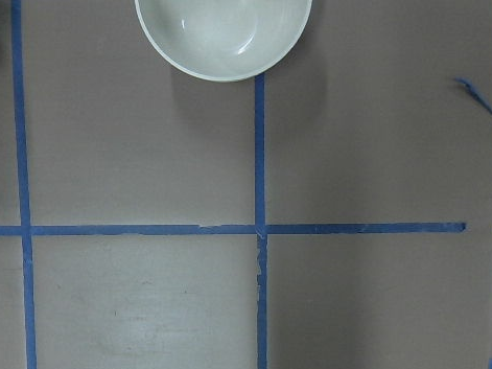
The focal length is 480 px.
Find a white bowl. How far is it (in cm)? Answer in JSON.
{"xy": [218, 36], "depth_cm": 46.7}
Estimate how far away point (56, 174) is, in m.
0.490
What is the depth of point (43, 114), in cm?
48.5
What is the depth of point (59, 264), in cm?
49.8
